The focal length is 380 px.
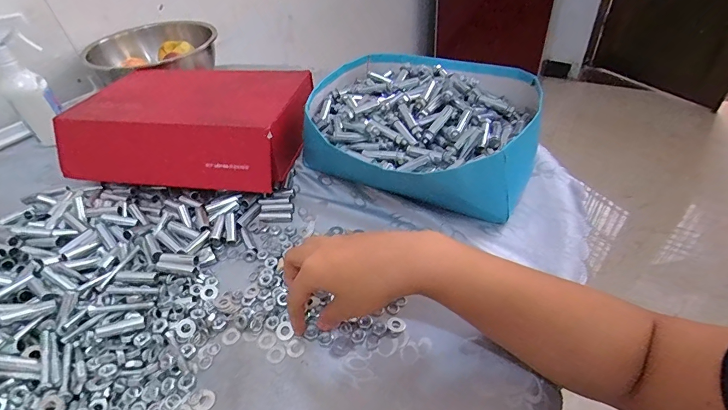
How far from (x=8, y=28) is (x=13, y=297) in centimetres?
41.1

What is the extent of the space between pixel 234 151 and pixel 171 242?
12.5cm

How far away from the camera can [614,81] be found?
2.184m

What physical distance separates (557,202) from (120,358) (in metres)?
0.481

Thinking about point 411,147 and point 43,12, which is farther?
point 43,12

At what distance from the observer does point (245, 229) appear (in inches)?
17.71

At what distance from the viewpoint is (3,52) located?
548mm

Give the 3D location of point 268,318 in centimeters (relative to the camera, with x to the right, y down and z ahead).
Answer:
(-9.0, 10.7, 36.0)

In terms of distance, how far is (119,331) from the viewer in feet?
1.124

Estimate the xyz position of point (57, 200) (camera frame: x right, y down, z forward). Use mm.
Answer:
(-397, -5, 496)

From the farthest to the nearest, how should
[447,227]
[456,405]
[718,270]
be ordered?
[718,270] → [447,227] → [456,405]

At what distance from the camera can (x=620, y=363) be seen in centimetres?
27.7

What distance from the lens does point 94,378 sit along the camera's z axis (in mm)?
317

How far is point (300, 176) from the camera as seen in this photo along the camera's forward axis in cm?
52.6

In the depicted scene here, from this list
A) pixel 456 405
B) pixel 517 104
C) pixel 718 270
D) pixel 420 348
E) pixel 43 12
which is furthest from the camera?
pixel 718 270

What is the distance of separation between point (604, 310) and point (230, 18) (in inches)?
42.46

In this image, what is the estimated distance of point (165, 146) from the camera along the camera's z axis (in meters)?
0.476

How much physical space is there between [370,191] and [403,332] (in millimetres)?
194

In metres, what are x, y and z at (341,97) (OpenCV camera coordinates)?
(-0.032, -0.153, 0.541)

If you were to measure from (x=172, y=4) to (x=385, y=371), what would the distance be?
3.032ft

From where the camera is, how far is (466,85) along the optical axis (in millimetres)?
524

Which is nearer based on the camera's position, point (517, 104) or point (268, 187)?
point (268, 187)
